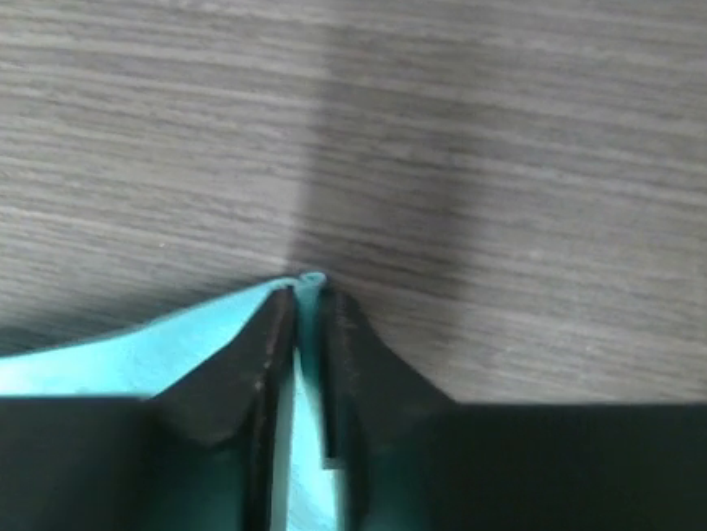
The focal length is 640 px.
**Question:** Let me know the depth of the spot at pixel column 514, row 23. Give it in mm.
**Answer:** 131 mm

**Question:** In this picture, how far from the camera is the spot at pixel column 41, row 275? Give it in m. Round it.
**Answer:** 0.16 m

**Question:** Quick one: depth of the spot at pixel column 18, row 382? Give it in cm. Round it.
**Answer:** 17 cm

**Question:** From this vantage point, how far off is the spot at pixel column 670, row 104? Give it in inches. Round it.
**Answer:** 5 in

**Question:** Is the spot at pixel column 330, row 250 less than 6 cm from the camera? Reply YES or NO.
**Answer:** NO

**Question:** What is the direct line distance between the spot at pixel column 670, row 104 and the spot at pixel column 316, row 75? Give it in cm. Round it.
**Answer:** 7 cm

